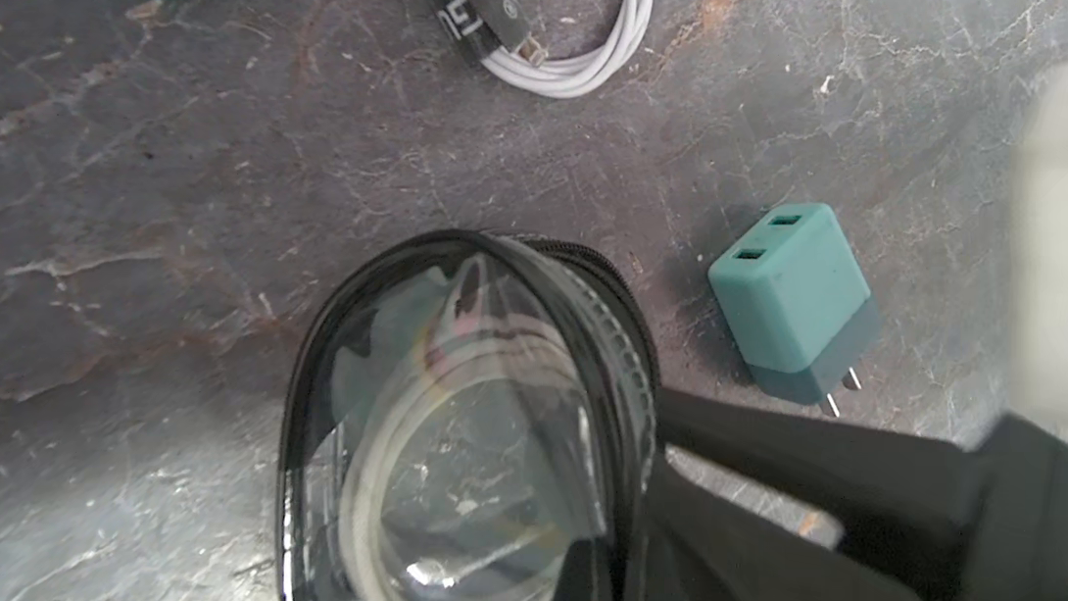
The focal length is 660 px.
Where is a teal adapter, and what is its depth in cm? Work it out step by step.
Position in the image: (794, 295)
Edge pixels: (736, 342), (866, 282)
Span in the image = √((866 − 736)² + (342 − 282)²) = 143 px
Actual span ≈ 4.5 cm
Depth = focal length × actual span / span in the image = 660 × 4.5 / 143 = 20.8 cm
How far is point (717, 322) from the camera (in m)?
0.213
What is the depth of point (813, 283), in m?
0.199
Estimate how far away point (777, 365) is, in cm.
20.0
